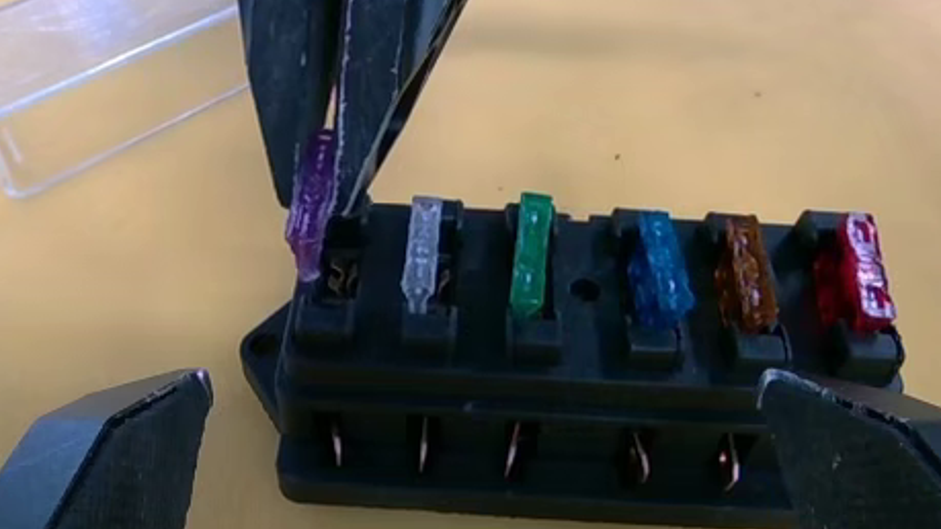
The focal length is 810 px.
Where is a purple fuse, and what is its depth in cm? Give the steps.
Pixel: (316, 189)
Edge pixels: (297, 275), (328, 130)
Size in the image = sqrt((328 - 297)^2 + (275 - 130)^2) = 148 px
Physical size: about 2.2 cm
Depth = focal length * physical size / size in the image = 810 * 2.2 / 148 = 12.0 cm
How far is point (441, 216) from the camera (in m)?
0.129
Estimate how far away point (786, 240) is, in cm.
13.4
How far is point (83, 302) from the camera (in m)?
0.165
